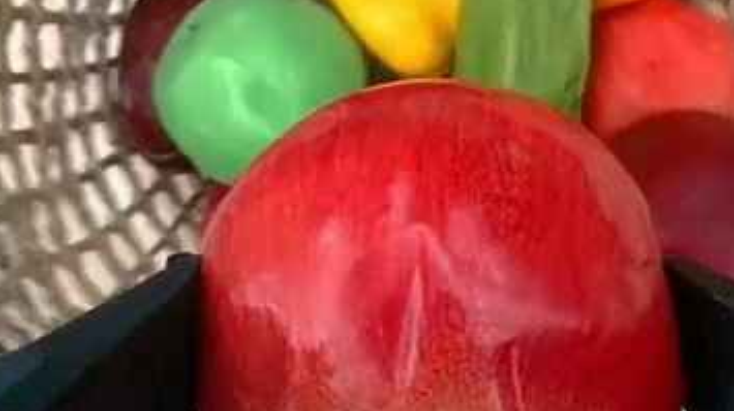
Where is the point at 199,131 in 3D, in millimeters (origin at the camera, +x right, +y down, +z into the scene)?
(-63, -28, 251)

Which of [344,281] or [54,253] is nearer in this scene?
[344,281]

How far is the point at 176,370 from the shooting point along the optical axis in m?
0.09

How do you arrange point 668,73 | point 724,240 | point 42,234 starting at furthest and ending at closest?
point 42,234 > point 668,73 > point 724,240

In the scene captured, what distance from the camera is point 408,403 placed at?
0.08 meters

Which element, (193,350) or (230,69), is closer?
(193,350)

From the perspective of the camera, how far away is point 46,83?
28.1 cm

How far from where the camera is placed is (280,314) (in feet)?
0.28

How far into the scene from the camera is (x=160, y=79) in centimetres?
25.7

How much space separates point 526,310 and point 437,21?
0.605 ft

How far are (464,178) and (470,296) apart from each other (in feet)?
0.05

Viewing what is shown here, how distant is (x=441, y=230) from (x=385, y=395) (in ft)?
0.07

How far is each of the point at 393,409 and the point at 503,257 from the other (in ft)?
0.07

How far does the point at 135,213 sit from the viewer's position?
326 mm

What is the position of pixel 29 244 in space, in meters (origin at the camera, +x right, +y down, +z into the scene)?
(-0.128, 0.015, 0.258)

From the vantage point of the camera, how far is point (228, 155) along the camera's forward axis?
252 millimetres

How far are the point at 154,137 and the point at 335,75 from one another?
11.2 centimetres

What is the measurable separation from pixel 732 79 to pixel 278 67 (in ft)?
0.51

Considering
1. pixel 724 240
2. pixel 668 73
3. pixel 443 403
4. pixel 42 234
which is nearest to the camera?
pixel 443 403

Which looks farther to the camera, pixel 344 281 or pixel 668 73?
pixel 668 73

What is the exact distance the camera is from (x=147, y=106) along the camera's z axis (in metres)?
0.30

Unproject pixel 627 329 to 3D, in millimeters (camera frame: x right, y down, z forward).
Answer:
(34, 16, 86)

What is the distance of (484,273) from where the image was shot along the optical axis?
81 millimetres
